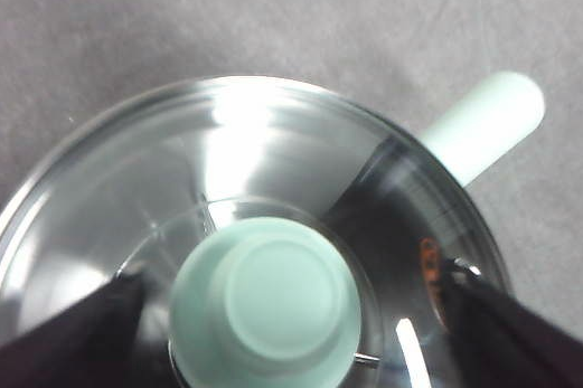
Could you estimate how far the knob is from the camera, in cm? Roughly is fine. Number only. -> 11
